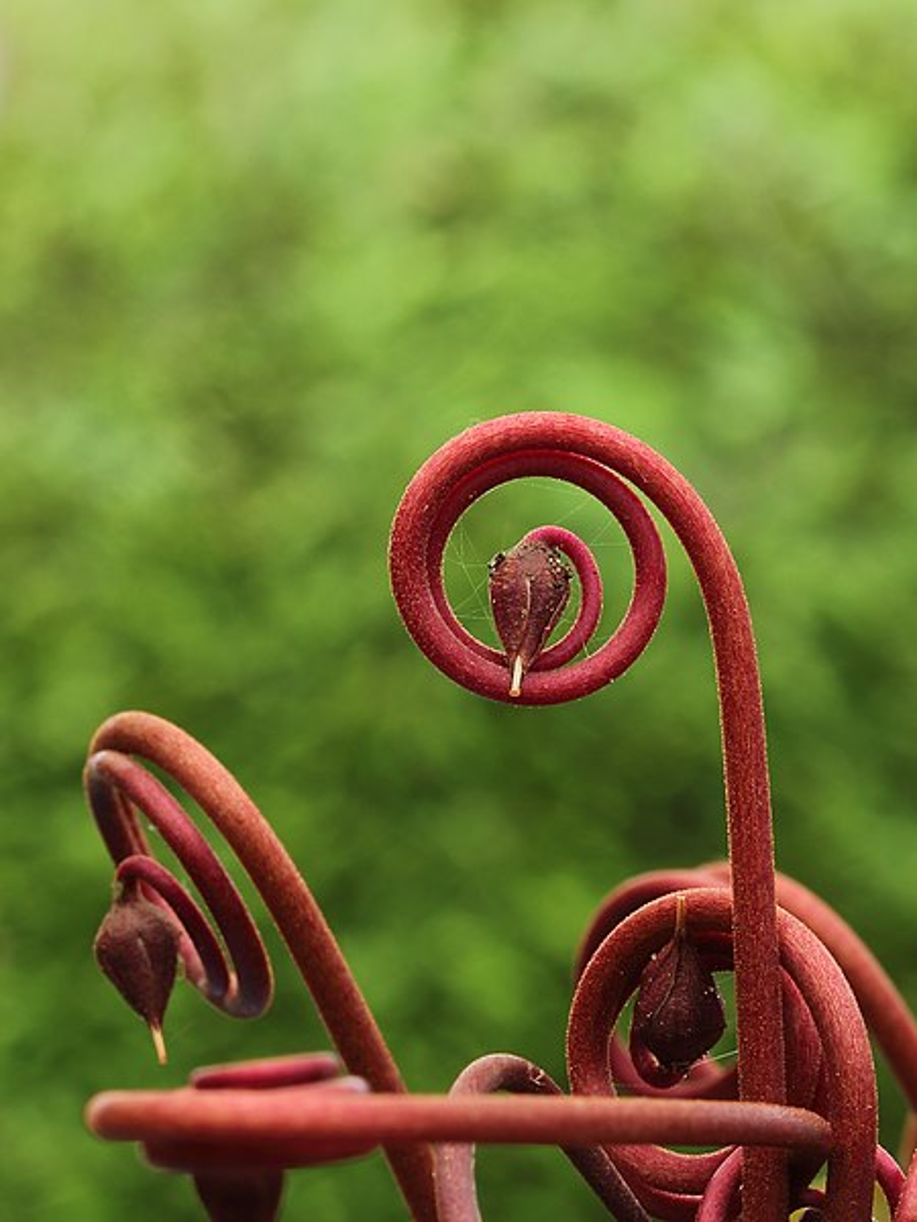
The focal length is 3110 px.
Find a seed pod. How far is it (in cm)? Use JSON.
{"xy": [675, 1011], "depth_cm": 14.8}
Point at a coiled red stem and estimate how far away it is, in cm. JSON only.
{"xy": [728, 634], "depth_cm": 14.4}
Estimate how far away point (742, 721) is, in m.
0.144
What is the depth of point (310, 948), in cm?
15.0
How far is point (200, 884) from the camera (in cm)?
15.3
